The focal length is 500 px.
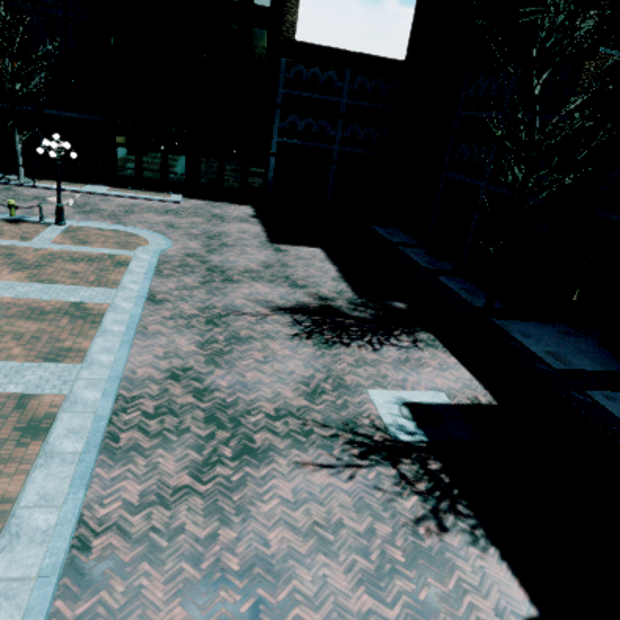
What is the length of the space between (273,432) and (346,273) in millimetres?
12302

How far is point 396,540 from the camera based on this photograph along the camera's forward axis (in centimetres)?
786

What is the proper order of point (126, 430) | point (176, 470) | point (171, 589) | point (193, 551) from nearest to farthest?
1. point (171, 589)
2. point (193, 551)
3. point (176, 470)
4. point (126, 430)

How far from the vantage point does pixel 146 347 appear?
12.7 meters

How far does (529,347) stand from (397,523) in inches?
393

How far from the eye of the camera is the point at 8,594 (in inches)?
236

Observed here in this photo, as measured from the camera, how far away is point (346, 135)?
3251cm

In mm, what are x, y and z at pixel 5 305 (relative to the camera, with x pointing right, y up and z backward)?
(-8215, 108, -13568)

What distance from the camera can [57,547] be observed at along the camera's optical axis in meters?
6.69

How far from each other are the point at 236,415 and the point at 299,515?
118 inches

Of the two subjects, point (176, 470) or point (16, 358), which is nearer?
point (176, 470)

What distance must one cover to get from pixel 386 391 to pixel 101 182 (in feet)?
88.6

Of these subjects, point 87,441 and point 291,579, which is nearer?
point 291,579

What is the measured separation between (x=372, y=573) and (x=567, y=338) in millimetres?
13367

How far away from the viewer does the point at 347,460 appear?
9.59m

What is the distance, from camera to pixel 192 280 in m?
18.0

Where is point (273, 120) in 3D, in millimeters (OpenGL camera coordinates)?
(-2243, 11726, -31523)

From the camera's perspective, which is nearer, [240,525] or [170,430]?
[240,525]

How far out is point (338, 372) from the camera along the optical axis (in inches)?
509

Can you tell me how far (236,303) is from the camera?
53.9 ft

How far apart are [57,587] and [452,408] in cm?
884

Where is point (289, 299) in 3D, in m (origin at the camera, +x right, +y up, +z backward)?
(-0.72, 0.36, -17.58)

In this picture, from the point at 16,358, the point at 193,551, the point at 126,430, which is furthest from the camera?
the point at 16,358
